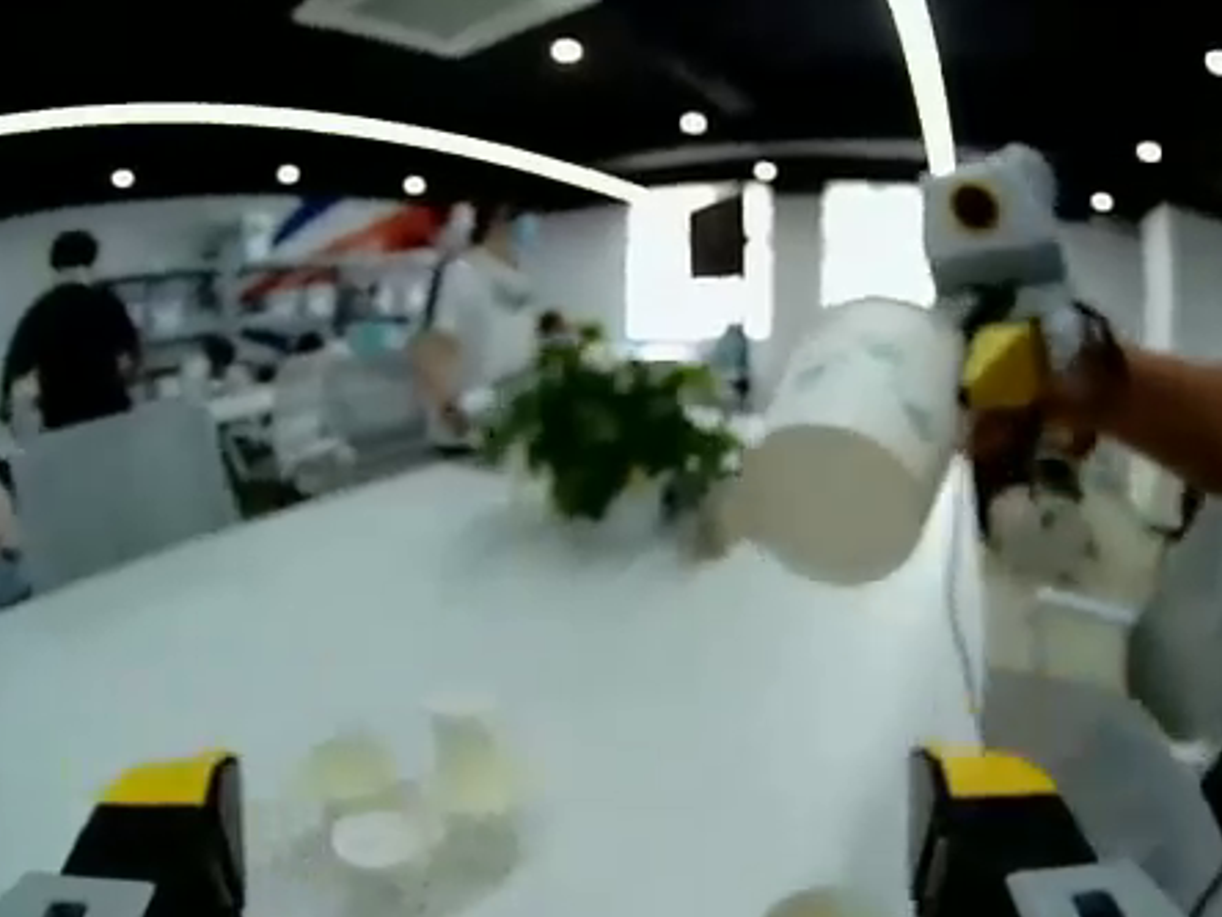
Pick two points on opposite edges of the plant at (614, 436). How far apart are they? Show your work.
True size ≈ 26.0 cm
Opposite edges: (584, 519), (643, 362)
Apparent size = √((643 − 584)² + (519 − 362)²) = 168 px
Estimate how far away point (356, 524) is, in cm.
103.1
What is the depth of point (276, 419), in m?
2.51
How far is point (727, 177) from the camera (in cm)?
500.6
